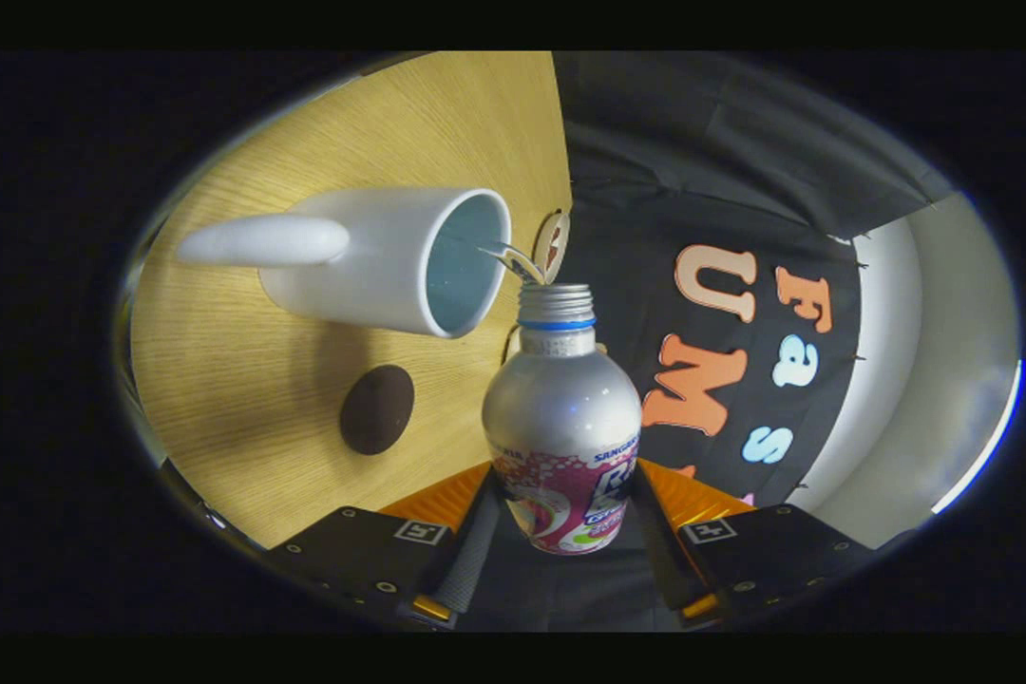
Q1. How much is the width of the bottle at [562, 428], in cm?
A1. The bottle at [562, 428] measures 6.2 cm across.

